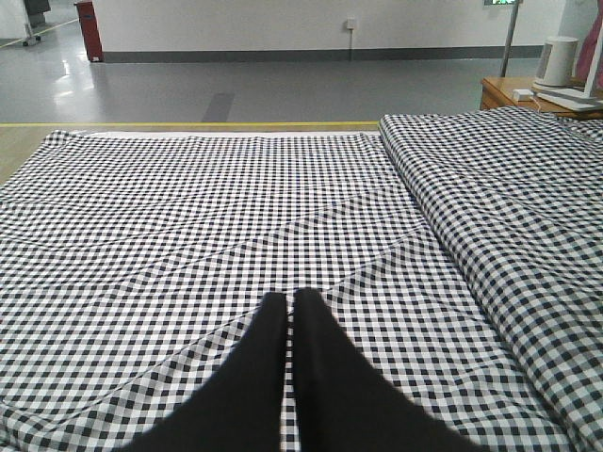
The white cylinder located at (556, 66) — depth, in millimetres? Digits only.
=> 1788
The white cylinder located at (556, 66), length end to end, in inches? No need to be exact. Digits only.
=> 7
